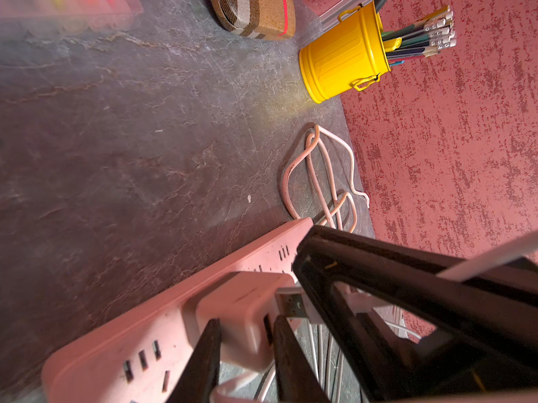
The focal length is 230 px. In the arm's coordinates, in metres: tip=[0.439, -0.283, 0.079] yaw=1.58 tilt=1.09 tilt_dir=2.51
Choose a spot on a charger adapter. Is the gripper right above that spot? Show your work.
Charger adapter: at (233, 303)
Where the gripper would land: (247, 328)
Offset right in the image ≈ -0.004 m
Offset up in the image ≈ 0.009 m
Image right, in the arm's axes = (cos(yaw), sin(yaw)) = (cos(1.58), sin(1.58)) = (-0.009, 1.000)
Image up, in the arm's axes = (-sin(yaw), cos(yaw)) = (-1.000, -0.009)
Move = offset right × image right + offset up × image up = -0.004 × (-0.009, 1.000) + 0.009 × (-1.000, -0.009) = (-0.009, -0.004) m
New position = tip + move = (0.439, -0.283) + (-0.009, -0.004) = (0.430, -0.287) m
Length of the move = √((-0.009)² + (-0.004)²) = 0.010 m
Lined up (within 0.02 m)? 0.010 < 0.02, so yes
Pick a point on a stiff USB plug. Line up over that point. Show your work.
Stiff USB plug: at (290, 304)
Where the gripper would land: (247, 328)
Offset right in the image ≈ 0.014 m
Offset up in the image ≈ 0.009 m
Image right, in the arm's axes = (cos(yaw), sin(yaw)) = (cos(1.58), sin(1.58)) = (-0.009, 1.000)
Image up, in the arm's axes = (-sin(yaw), cos(yaw)) = (-1.000, -0.009)
Move = offset right × image right + offset up × image up = 0.014 × (-0.009, 1.000) + 0.009 × (-1.000, -0.009) = (-0.009, 0.014) m
New position = tip + move = (0.439, -0.283) + (-0.009, 0.014) = (0.430, -0.269) m
Length of the move = √((-0.009)² + 0.014²) = 0.017 m
Lined up to begin with (within 0.02 m)? 0.017 < 0.02, so yes
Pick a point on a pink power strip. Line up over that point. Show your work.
Pink power strip: at (136, 331)
Where the gripper would land: (247, 328)
Offset right in the image ≈ -0.028 m
Offset up in the image ≈ -0.002 m
Image right, in the arm's axes = (cos(yaw), sin(yaw)) = (cos(1.58), sin(1.58)) = (-0.009, 1.000)
Image up, in the arm's axes = (-sin(yaw), cos(yaw)) = (-1.000, -0.009)
Move = offset right × image right + offset up × image up = -0.028 × (-0.009, 1.000) + (-0.002) × (-1.000, -0.009) = (0.002, -0.028) m
New position = tip + move = (0.439, -0.283) + (0.002, -0.028) = (0.441, -0.311) m
Length of the move = √(0.002² + (-0.028)²) = 0.028 m
Lined up to begin with (within 0.02 m)? 0.028 ≥ 0.02, so no
